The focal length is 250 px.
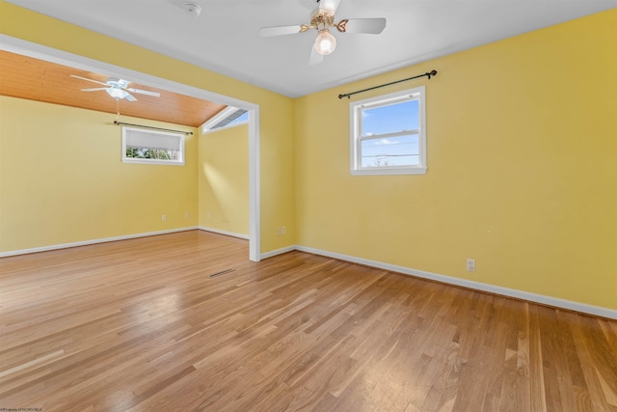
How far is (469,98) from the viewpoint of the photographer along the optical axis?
273 cm

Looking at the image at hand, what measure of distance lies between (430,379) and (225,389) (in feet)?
4.01

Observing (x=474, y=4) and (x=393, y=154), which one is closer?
(x=474, y=4)

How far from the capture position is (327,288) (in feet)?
9.35

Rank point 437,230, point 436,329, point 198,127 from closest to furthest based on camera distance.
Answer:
point 436,329, point 437,230, point 198,127

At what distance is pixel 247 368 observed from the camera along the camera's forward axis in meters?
1.60

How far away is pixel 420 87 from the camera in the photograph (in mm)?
3023

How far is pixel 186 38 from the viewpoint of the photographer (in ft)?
8.21

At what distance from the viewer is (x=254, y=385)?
146cm

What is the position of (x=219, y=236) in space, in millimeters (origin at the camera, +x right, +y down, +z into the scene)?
(-2046, 708, 5680)

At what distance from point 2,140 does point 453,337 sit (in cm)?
671

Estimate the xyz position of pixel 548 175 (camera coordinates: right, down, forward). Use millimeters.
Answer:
(2281, -294, 2357)

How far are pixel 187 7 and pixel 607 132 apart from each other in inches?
145

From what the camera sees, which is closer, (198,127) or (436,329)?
(436,329)

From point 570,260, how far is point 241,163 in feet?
17.1

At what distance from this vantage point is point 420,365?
1621 mm

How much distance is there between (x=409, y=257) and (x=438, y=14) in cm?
256

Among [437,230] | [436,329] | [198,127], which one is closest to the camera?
[436,329]

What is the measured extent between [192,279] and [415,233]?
288 cm

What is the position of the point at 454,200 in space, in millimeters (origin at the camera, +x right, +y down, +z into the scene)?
(1690, -67, 2865)

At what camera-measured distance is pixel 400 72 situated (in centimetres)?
318

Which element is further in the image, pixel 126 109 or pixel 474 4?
pixel 126 109

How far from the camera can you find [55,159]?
4.46m
